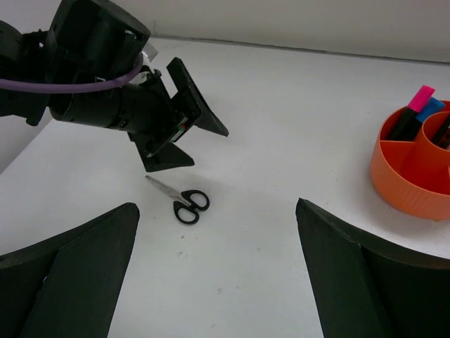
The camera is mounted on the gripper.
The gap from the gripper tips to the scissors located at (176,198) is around 14.5 inches.
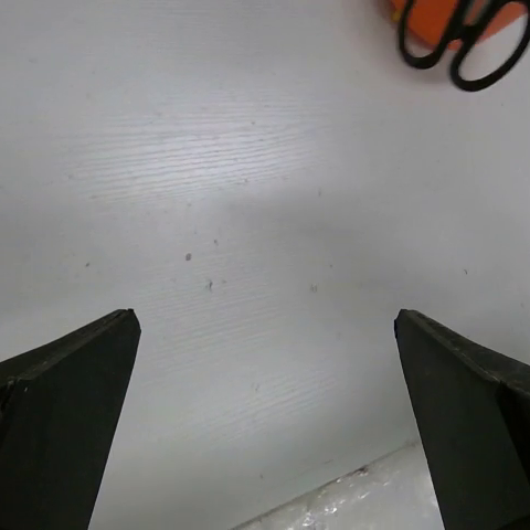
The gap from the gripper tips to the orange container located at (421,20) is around 15.2 inches.
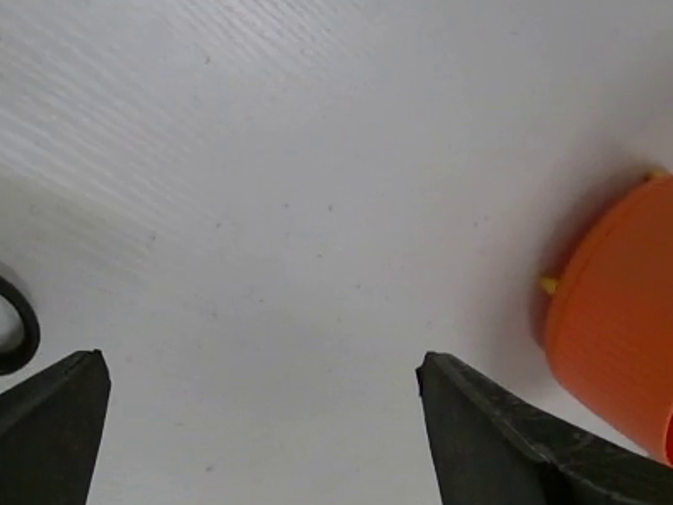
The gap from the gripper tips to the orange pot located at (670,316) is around 9.3 inches.
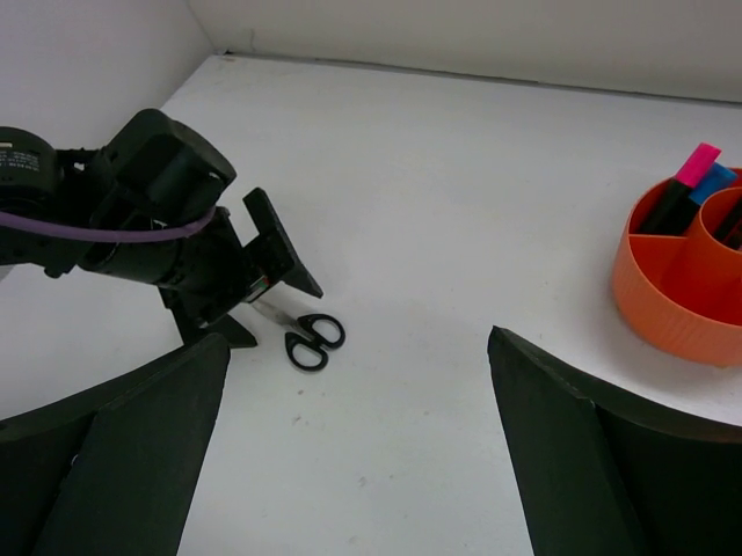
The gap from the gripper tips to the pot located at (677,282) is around 13.5 inches.
